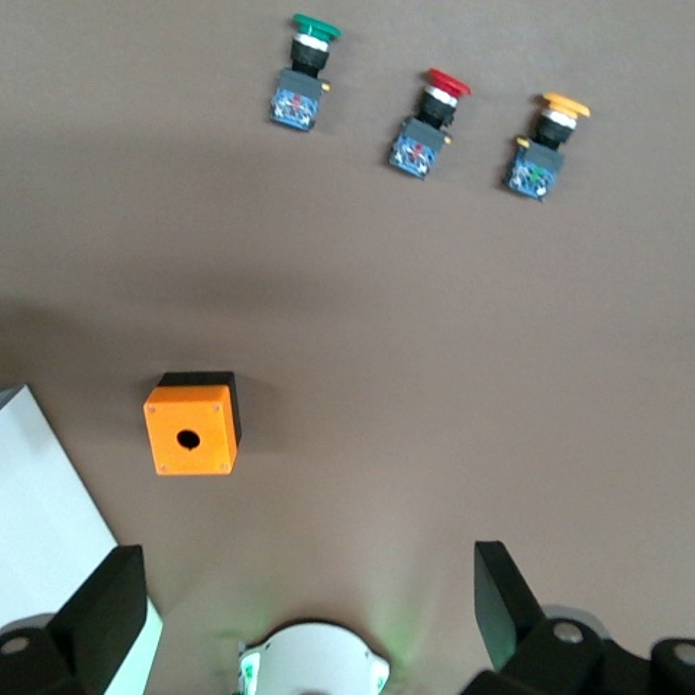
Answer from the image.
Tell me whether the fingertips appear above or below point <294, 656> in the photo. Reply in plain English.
The fingertips appear above point <294, 656> in the photo.
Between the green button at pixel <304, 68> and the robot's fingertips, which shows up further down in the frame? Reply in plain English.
In the frame, the robot's fingertips appear further down.
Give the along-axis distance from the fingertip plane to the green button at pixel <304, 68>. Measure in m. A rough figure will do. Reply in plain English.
The axial distance from the jaws to the green button at pixel <304, 68> is 0.29 meters.
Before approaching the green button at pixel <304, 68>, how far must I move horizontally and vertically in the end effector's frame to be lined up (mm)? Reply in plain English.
To line the gripper up with the green button at pixel <304, 68> in its own frame, it should move 18 millimeters to the left and 242 millimeters up.
